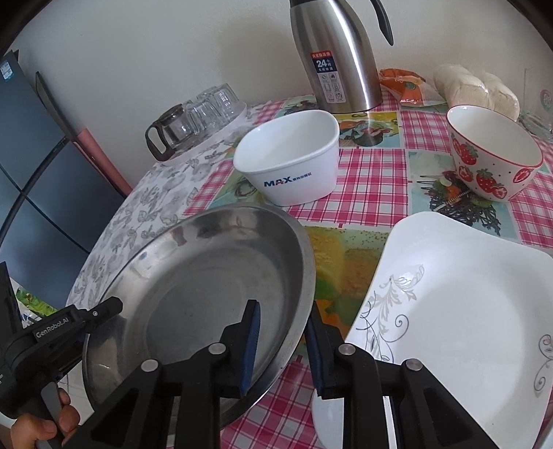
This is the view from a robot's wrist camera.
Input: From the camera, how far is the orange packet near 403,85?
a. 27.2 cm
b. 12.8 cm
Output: a
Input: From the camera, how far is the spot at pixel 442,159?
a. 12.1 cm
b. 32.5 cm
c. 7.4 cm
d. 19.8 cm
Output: d
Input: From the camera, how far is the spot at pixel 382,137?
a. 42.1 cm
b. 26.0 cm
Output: b
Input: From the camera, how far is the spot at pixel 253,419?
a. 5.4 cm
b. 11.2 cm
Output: b
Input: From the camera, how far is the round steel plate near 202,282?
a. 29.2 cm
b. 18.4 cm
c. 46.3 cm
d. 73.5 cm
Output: b
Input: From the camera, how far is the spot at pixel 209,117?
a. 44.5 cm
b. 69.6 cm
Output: a
